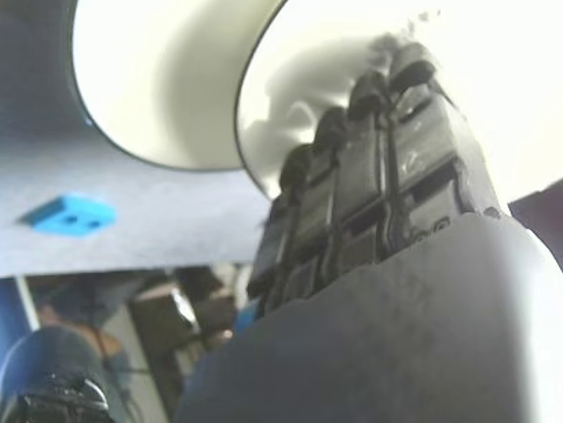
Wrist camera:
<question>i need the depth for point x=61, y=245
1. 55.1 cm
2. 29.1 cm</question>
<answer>2</answer>
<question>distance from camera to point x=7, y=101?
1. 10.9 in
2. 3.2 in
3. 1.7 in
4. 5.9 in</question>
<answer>4</answer>
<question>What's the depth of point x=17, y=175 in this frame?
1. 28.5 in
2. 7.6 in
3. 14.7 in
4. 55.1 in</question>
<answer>2</answer>
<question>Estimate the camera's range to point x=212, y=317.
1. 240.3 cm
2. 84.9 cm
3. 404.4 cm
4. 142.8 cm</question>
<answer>1</answer>
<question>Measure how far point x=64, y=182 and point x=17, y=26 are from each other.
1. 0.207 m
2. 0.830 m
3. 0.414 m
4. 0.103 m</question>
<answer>4</answer>
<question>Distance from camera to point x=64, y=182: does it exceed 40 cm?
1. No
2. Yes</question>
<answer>1</answer>
